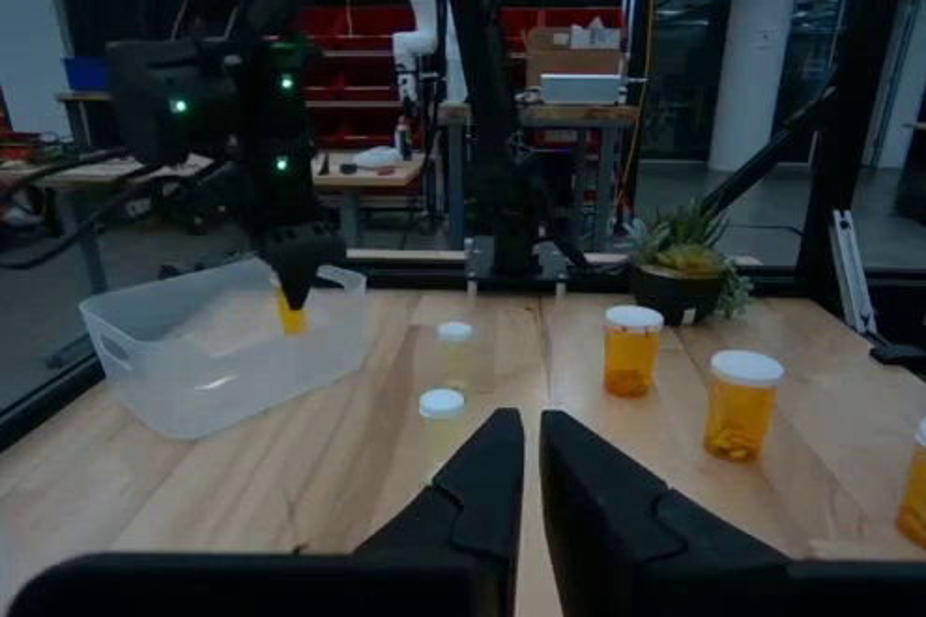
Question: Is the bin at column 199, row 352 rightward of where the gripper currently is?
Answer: no

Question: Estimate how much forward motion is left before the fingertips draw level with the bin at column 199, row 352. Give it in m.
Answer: about 0.301 m

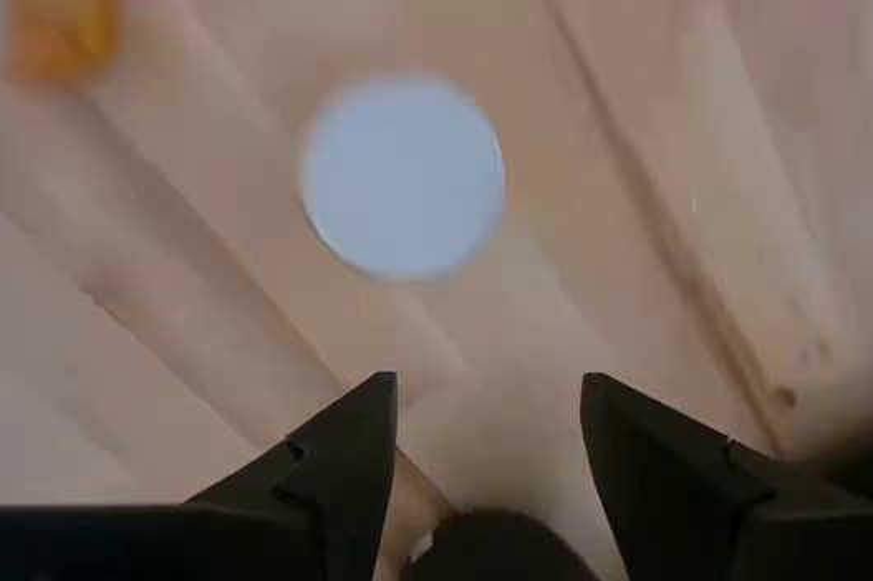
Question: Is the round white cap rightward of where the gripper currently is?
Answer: no

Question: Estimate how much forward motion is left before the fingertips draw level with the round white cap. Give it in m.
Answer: about 0.024 m

